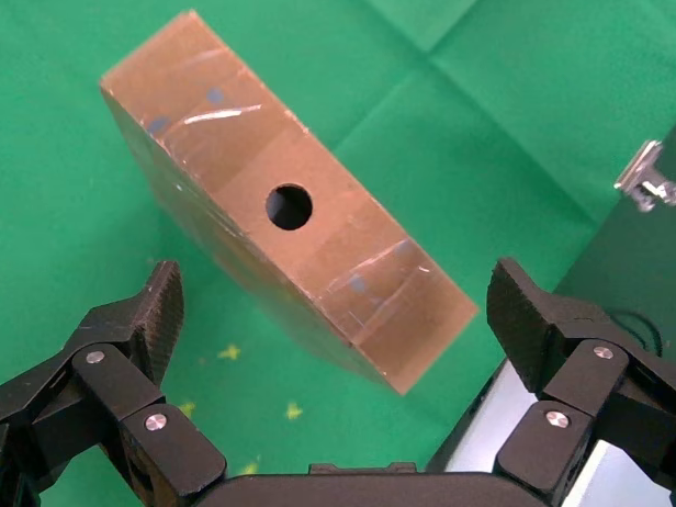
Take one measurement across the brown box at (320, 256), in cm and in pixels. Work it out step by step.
Actual span ≈ 17.7 cm
Edges: (129, 56), (427, 368)
Span in the image = √((427 - 129)² + (368 - 56)²) = 431 px
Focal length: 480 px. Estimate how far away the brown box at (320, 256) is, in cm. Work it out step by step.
Depth = focal length × actual span / span in the image = 480 × 17.7 / 431 = 19.7 cm
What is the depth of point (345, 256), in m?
0.200
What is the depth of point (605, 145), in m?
0.545
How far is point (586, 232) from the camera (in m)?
0.529
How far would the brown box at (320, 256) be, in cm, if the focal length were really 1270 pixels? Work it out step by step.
Depth = focal length × actual span / span in the image = 1270 × 17.7 / 431 = 52.2 cm
